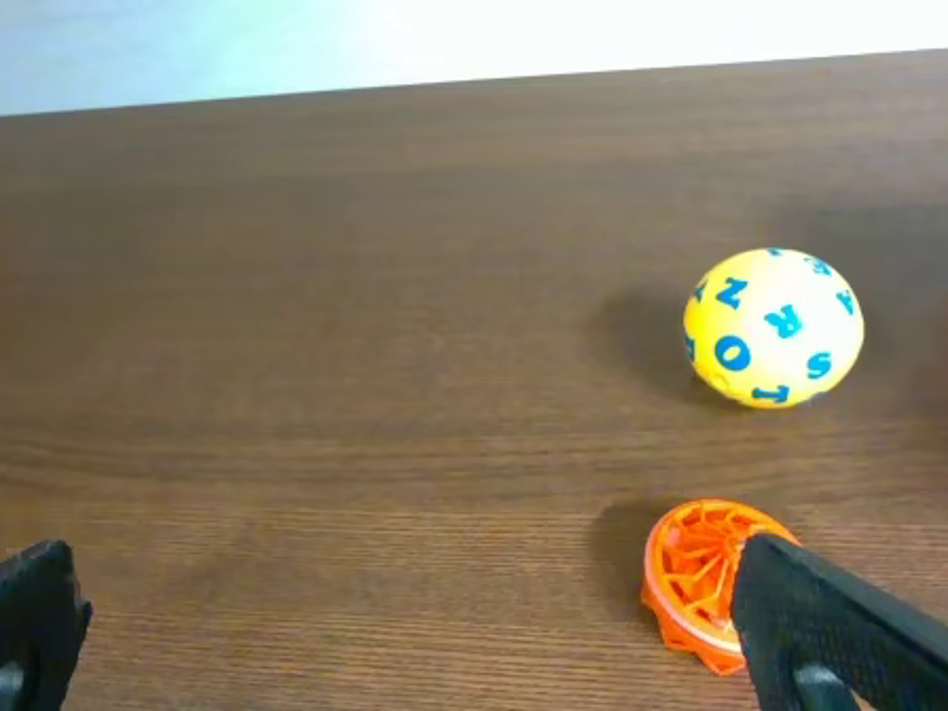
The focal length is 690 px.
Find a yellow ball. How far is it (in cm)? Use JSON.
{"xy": [773, 326], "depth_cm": 25.5}
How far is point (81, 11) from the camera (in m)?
0.583
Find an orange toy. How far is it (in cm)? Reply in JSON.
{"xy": [707, 576], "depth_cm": 21.5}
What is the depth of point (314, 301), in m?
0.383
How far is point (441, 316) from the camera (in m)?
0.361
